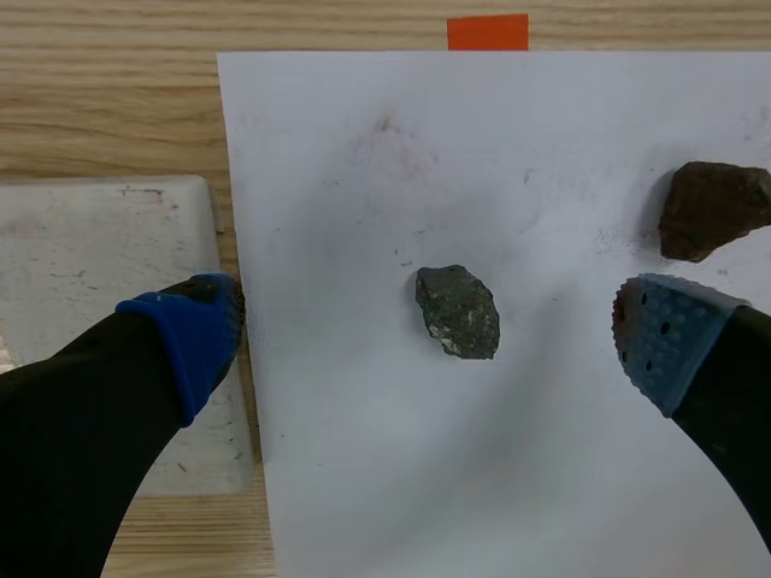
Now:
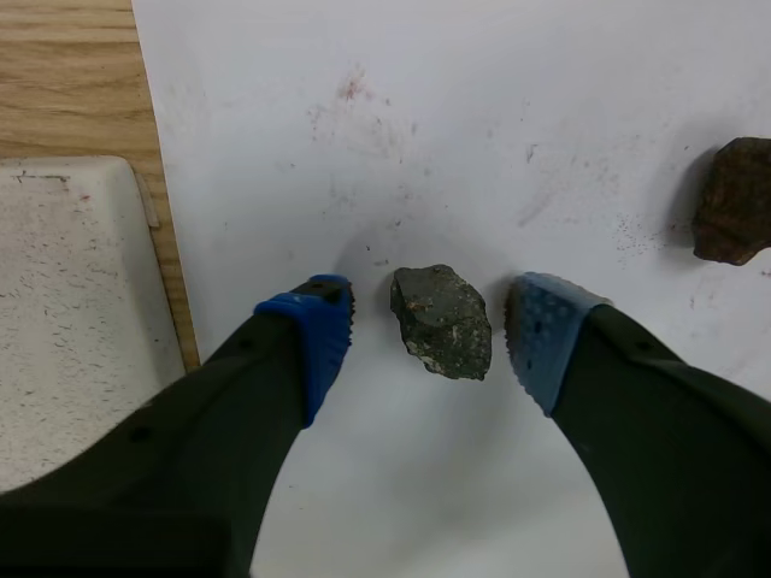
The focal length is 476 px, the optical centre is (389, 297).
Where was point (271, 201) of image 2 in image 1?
[318, 212]
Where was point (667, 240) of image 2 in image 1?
[640, 245]
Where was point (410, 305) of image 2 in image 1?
[433, 295]
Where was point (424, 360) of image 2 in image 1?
[443, 342]
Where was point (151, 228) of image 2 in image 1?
[218, 233]
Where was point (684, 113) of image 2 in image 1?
[648, 144]
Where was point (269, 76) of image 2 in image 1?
[321, 113]
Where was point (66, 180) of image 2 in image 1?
[161, 193]
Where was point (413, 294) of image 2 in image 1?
[435, 287]
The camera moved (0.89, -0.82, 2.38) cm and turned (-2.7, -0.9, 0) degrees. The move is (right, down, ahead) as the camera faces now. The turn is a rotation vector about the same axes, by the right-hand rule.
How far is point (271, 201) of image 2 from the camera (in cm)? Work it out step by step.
Match in image 1: (318, 212)
Lens distortion: small
Corrected for the turn = (318, 212) rotated by (2.7, 0.9, 0) degrees = (325, 189)
Parallax in x = 325 - 271 = 54 px
Pixels from centre = 325 - 389 = -64 px
Depth = (focal length * move right - pixels from centre * move ahead) / parallax = (476 * 0.89 - (-64) * 2.38) / 54 = (423.64 - (-152.32)) / 54 = 575.96 / 54 = 10.7 cm
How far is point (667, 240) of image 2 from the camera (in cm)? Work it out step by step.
Match in image 1: (640, 245)
Lens distortion: small
Corrected for the turn = (640, 245) rotated by (2.7, 0.9, 0) degrees = (651, 222)
Parallax in y = 222 - 240 = -18 px
Pixels from centre = 222 - 297 = -75 px
Depth = (focal length * move down - pixels from centre * move ahead) / parallax = (476 * (-0.82) - (-75) * 2.38) / (-18) = (-390.32 - (-178.5)) / (-18) = -211.82 / (-18) = 11.8 cm
